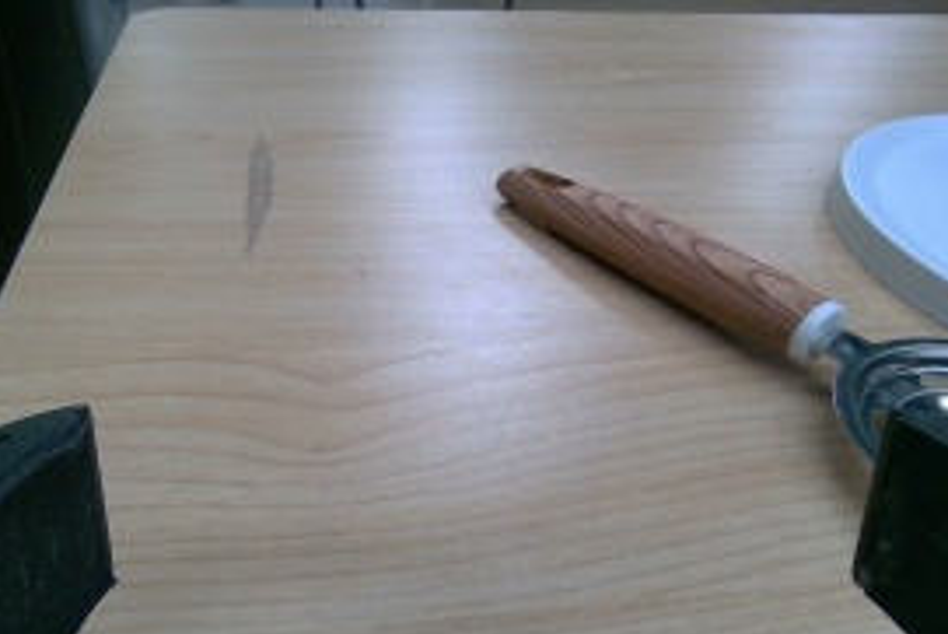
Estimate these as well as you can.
Question: Does the left half of the photo contain less or more of the wood-grain handle than the right half?
Answer: Less

Question: Bucketing x into two bins where bin 0 is the right half, which does the wood-grain handle fall in, column 0 or column 1?
Answer: Column 0

